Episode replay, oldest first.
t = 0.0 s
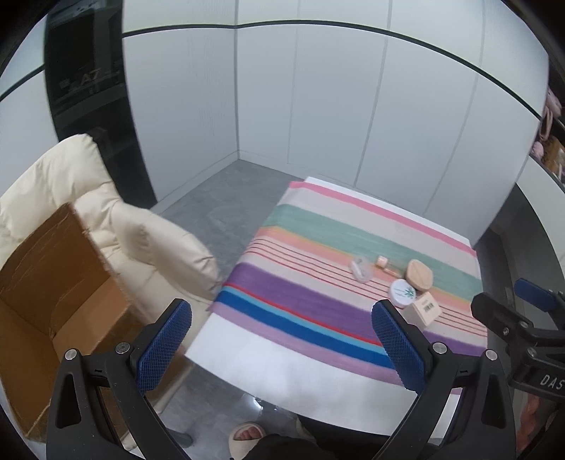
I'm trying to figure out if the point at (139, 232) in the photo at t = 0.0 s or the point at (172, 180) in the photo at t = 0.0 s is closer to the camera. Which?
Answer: The point at (139, 232) in the photo at t = 0.0 s
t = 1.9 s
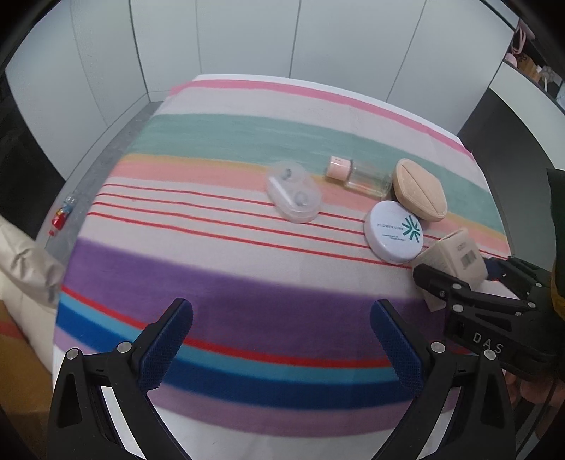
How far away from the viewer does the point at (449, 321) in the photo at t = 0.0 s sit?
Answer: 12.5 inches
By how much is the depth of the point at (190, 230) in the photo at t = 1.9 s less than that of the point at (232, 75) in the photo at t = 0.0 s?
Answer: 36.7 inches
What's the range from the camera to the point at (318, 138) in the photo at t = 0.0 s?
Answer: 46.6 inches
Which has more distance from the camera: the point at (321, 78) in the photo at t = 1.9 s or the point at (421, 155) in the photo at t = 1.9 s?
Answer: The point at (321, 78) in the photo at t = 1.9 s
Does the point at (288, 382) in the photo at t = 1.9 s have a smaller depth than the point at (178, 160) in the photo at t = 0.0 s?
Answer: Yes
